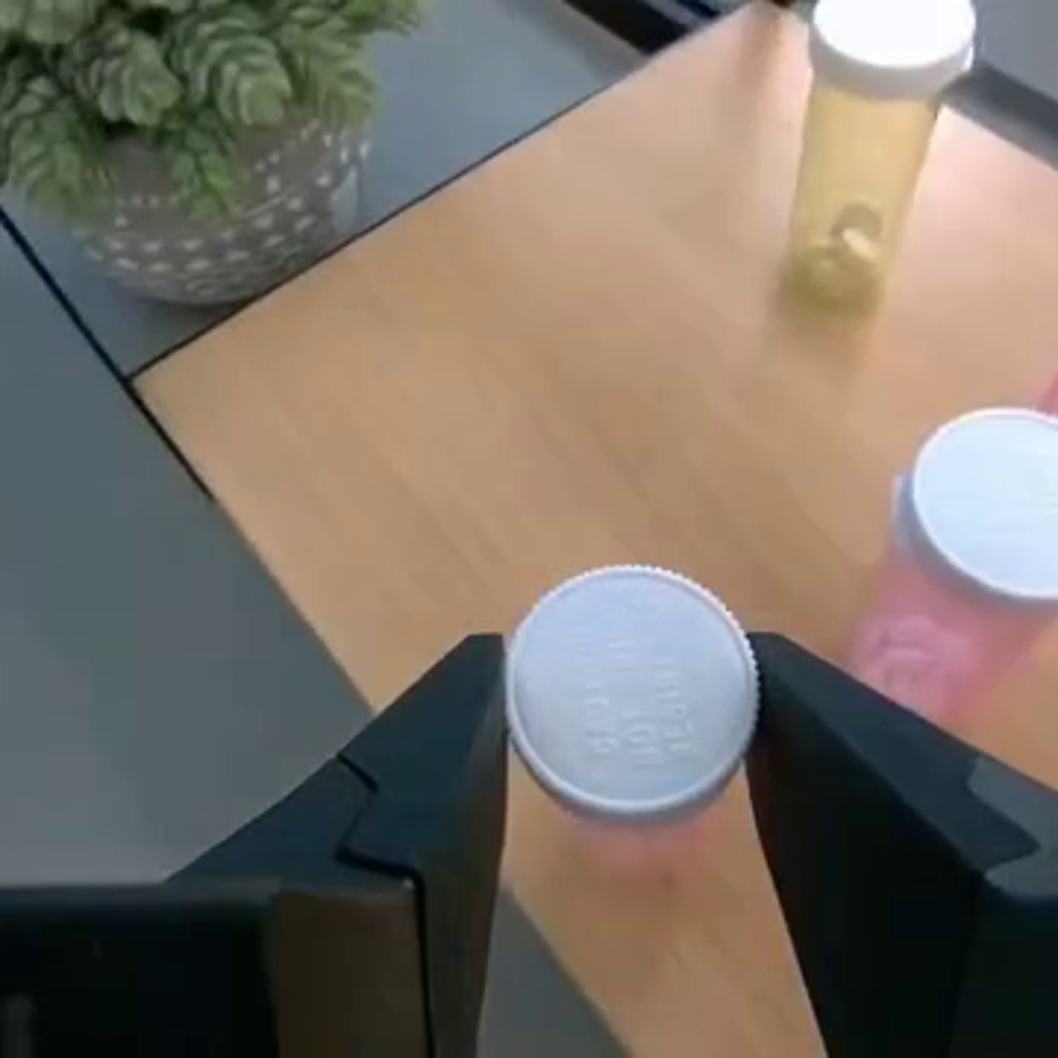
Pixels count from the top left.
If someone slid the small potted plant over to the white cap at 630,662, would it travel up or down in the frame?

down

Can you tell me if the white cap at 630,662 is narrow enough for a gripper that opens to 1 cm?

no

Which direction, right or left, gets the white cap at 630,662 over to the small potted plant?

left

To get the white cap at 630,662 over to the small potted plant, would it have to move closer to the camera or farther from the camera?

farther

